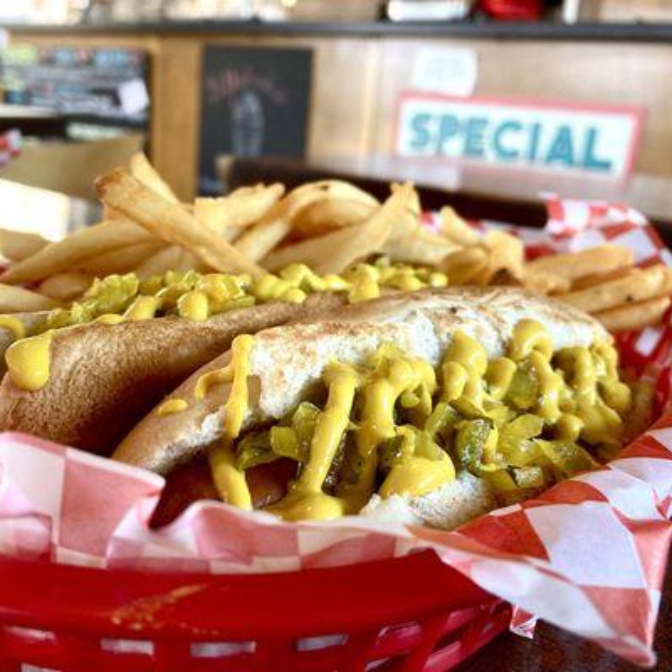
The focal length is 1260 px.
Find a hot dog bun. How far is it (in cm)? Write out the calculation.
Position in the image: (351, 345)
Edge pixels: (113, 456), (587, 315)
Apparent size = √((587 − 113)² + (456 − 315)²) = 495 px
Real size ≈ 14.2 cm
Depth = focal length × real size ÷ apparent size = 1260 × 14.2 ÷ 495 = 36.1 cm
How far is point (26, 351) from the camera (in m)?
0.35
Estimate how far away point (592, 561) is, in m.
0.32
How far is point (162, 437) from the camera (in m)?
0.35
